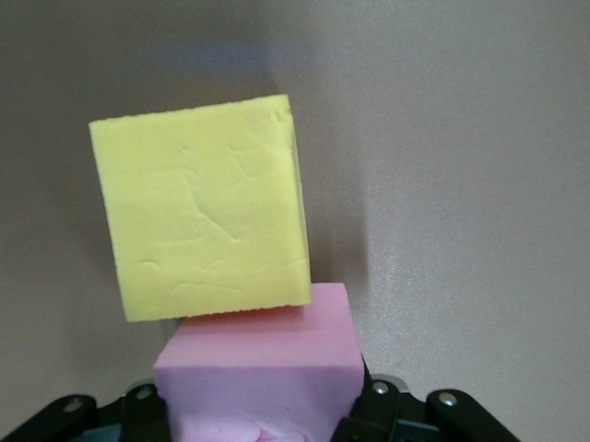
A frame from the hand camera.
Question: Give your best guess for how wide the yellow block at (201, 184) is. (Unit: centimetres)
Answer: 6.1 cm

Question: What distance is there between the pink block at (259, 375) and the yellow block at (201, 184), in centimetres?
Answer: 5.8 cm

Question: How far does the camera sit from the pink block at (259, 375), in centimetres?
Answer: 9.8 cm

